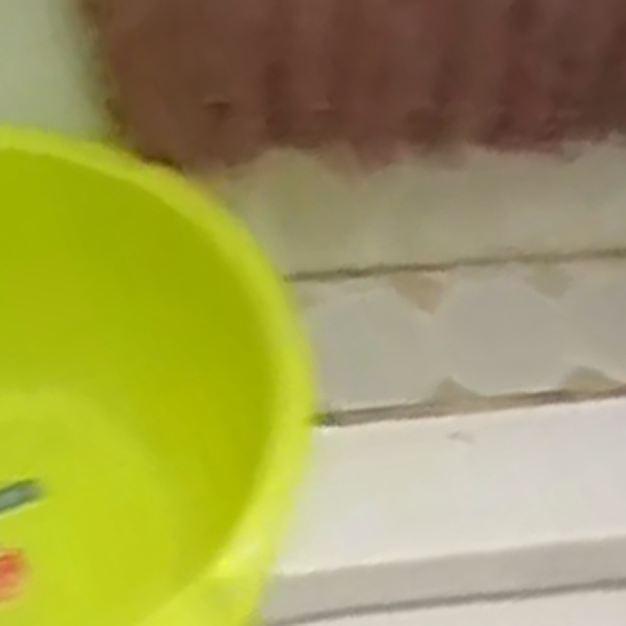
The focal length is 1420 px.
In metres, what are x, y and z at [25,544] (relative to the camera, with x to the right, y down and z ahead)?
(-0.176, 0.142, 0.874)

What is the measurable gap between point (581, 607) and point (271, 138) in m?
0.396

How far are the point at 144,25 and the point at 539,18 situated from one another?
23.2 centimetres

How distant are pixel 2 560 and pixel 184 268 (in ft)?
0.700

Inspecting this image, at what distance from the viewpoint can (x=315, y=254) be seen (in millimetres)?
984

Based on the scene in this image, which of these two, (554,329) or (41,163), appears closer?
(41,163)

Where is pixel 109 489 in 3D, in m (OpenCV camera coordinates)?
(-0.125, 0.109, 0.877)

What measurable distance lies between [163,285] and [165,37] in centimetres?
15.2

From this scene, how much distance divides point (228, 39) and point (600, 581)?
460 mm

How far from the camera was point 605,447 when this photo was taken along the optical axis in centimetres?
98.6

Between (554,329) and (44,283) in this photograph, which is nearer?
(44,283)

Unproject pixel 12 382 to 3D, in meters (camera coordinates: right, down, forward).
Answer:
(-0.183, 0.042, 0.863)

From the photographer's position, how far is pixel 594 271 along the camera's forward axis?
102.8 cm

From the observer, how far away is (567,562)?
0.971 meters

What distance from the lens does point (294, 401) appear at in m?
0.764

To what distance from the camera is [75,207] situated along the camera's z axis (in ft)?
2.715

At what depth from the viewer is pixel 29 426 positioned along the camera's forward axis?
2.861 ft

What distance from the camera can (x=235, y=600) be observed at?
67.7 cm

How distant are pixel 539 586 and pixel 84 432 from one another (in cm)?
33.0

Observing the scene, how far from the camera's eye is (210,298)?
32.76 inches
